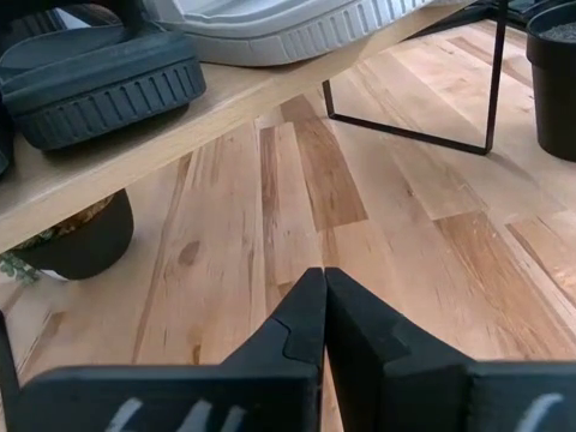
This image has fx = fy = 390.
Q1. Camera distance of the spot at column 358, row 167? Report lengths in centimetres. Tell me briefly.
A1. From the lens, the spot at column 358, row 167 is about 38.0 centimetres away.

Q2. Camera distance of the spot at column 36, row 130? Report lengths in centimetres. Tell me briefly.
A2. From the lens, the spot at column 36, row 130 is about 14.0 centimetres away.

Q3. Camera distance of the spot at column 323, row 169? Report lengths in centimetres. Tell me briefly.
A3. From the lens, the spot at column 323, row 169 is about 39.0 centimetres away.

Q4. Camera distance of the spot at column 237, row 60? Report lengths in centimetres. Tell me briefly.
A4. From the lens, the spot at column 237, row 60 is about 17.9 centimetres away.

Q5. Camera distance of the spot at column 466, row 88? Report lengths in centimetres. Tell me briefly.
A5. From the lens, the spot at column 466, row 88 is about 46.5 centimetres away.

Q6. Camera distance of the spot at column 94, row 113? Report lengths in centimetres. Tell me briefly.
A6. From the lens, the spot at column 94, row 113 is about 13.8 centimetres away.

